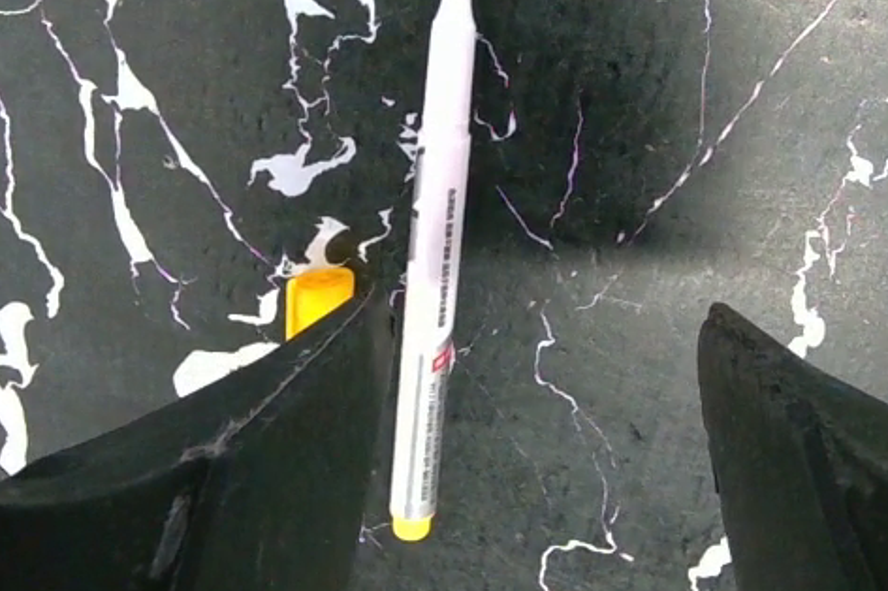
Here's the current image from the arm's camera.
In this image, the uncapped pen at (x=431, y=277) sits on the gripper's left.
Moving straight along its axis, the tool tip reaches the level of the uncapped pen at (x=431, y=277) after 0.6 in.
